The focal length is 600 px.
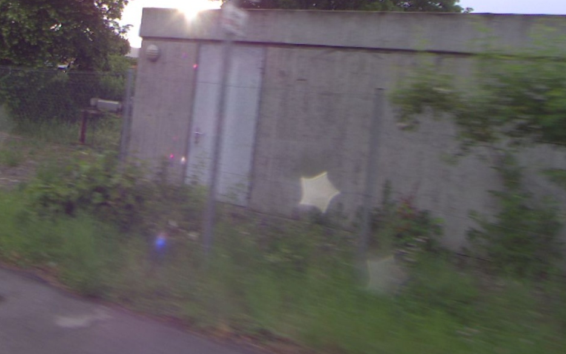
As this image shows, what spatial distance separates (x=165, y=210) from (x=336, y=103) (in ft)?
12.2

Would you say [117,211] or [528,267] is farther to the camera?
[528,267]

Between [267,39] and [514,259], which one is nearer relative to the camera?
[514,259]

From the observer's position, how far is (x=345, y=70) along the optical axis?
9108 mm

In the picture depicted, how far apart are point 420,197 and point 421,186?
149 millimetres

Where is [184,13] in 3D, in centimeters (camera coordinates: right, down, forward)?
(-169, -271, 1002)

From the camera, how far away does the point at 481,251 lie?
845 cm

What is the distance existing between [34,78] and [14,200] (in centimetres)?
1349

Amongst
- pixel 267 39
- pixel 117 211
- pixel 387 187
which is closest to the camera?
pixel 117 211

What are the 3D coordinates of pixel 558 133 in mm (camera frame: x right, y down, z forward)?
(2011, -330, 4902)

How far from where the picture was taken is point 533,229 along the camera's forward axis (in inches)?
323

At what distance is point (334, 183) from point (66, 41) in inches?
534

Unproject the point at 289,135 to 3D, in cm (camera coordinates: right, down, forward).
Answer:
(8, -63, 945)

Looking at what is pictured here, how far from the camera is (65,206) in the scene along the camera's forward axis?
592 centimetres

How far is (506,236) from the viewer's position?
27.7 feet

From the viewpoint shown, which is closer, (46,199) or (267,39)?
(46,199)

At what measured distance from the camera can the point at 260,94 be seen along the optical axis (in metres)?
9.63

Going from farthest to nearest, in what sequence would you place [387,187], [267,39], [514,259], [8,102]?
1. [8,102]
2. [267,39]
3. [387,187]
4. [514,259]

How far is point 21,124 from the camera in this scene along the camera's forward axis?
19.4 metres

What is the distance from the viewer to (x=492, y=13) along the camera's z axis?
8.34 metres

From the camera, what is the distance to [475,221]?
8594mm

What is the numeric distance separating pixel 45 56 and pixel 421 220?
15149 millimetres

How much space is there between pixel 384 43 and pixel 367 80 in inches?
22.0
